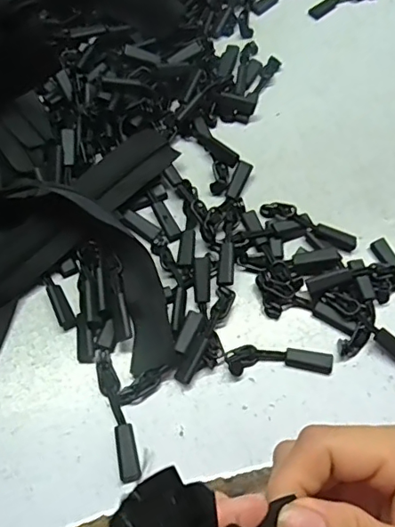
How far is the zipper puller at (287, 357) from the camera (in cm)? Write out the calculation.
Edges: (224, 361), (333, 358)
Actual size: about 5.4 cm
Size in pixels = sqrt((333 - 224)^2 + (361 - 358)^2) = 109 px
Focal length: about 520 px
Distance from the camera = focal length * actual size / size in pixels = 520 * 5.4 / 109 = 25.8 cm
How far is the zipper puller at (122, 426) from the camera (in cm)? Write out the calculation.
Edges: (102, 350), (133, 482)
Actual size: about 6.4 cm
Size in pixels = sqrt((133 - 102)^2 + (482 - 350)^2) = 136 px
Distance from the camera = focal length * actual size / size in pixels = 520 * 6.4 / 136 = 24.5 cm
